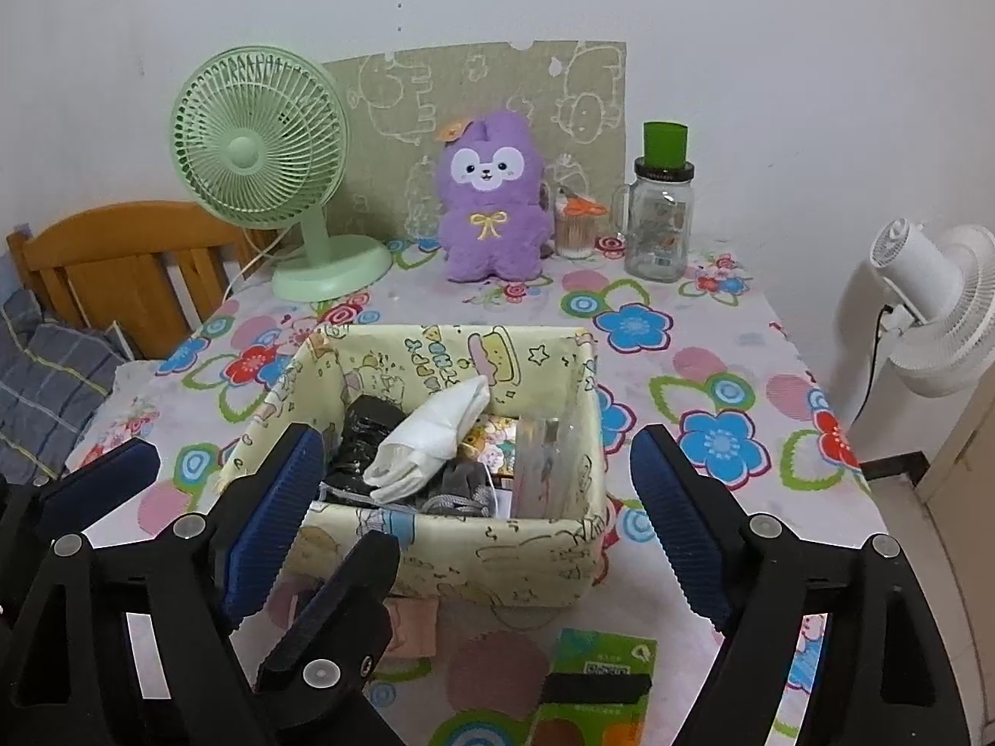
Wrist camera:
<question>If a background remover erased everything farther away than the nearer of the green packet at (593, 689) and the purple plush toy, would the green packet at (593, 689) be erased?</question>
<answer>No</answer>
<question>For an observer way out past the purple plush toy and the green packet at (593, 689), facing the camera, which would be the foreground object, the green packet at (593, 689) or the purple plush toy?</question>
<answer>The purple plush toy</answer>
